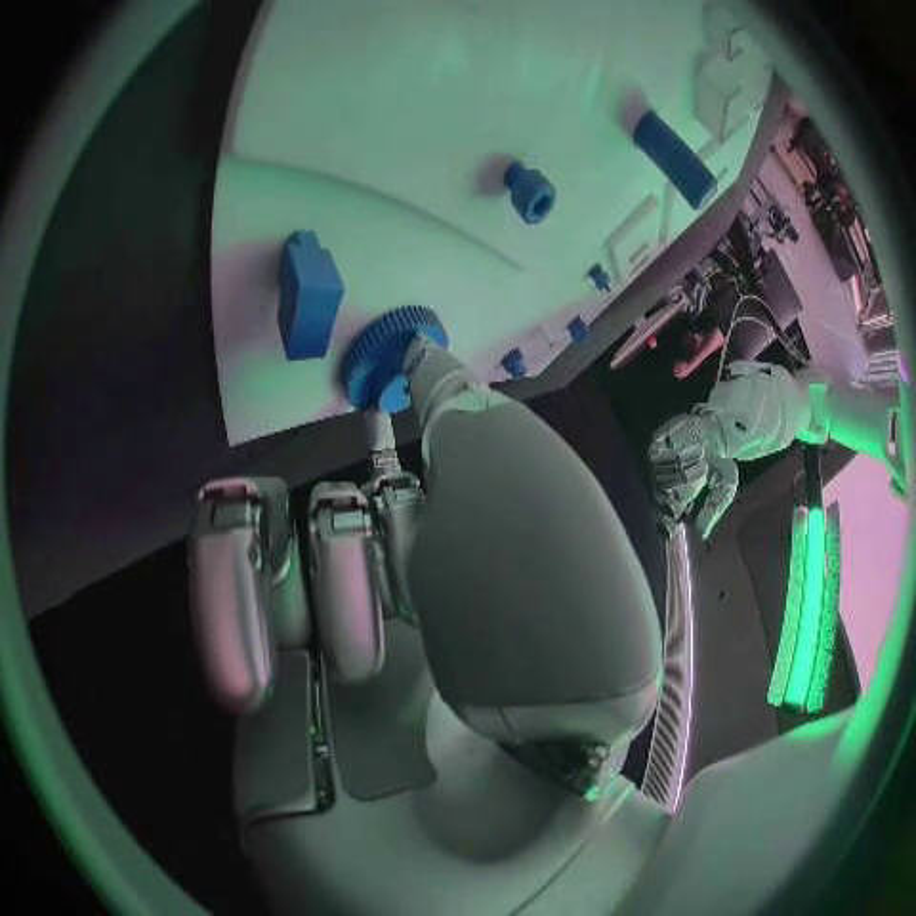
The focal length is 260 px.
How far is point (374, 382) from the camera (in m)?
0.129
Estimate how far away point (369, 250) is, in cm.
7.7
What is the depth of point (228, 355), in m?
0.071
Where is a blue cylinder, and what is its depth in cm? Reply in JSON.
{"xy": [533, 195], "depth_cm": 6.0}
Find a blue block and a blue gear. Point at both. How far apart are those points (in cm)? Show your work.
Blue block: pixel (310, 281), depth ≈ 5.1 cm
Blue gear: pixel (371, 371), depth ≈ 11.7 cm
Gap across the image ≈ 0.4 cm
Depth gap = 11.7 − 5.1 = 6.6 cm
Distance = √(gap across the image² + depth gap²) = √(0.4² + 6.6²) = 6.6 cm
